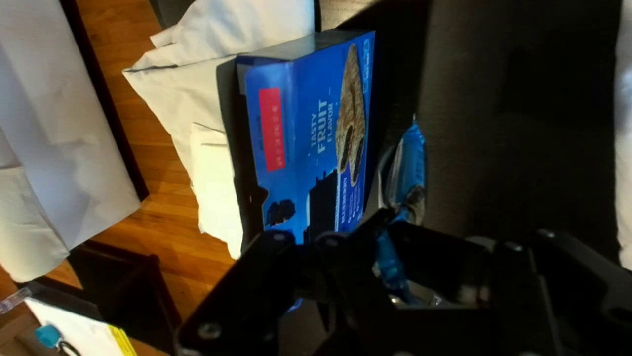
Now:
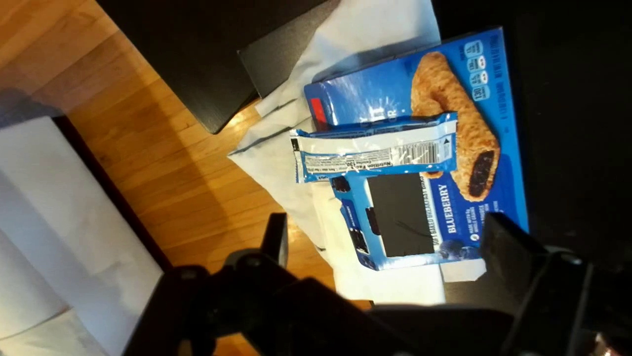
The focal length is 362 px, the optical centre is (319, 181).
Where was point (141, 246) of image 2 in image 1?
[110, 134]
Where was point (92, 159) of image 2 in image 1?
[83, 33]
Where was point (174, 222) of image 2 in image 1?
[146, 122]
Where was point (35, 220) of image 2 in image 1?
[8, 73]
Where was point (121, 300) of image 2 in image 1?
[74, 175]
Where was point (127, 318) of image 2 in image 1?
[77, 194]
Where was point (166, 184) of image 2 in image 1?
hidden
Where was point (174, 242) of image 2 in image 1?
[141, 140]
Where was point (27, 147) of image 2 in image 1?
out of view
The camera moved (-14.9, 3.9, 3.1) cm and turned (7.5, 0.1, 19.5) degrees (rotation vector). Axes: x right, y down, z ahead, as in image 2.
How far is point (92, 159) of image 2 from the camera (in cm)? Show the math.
In image 1: (83, 33)
Lens distortion: small
With the camera's turn undone = (83, 33) rotated by (-7.5, -0.1, -19.5) degrees = (62, 168)
Disparity in x = 62 - 92 = -30 px
Pixels from centre = 62 - 319 = -257 px
Depth = (focal length * move right - pixels from centre * move ahead) / disparity = (362 * (-14.9) - (-257) * 3.1) / (-30) = (-5393.8 - (-796.7)) / (-30) = -4597.1 / (-30) = 153.2 cm
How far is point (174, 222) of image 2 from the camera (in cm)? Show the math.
In image 1: (146, 122)
Lens distortion: small
With the camera's turn undone = (146, 122) rotated by (-7.5, -0.1, -19.5) degrees = (144, 230)
Disparity in x = 144 - 174 = -30 px
Pixels from centre = 144 - 319 = -175 px
Depth = (focal length * move right - pixels from centre * move ahead) / disparity = (362 * (-14.9) - (-175) * 3.1) / (-30) = (-5393.8 - (-542.5)) / (-30) = -4851.3 / (-30) = 161.7 cm
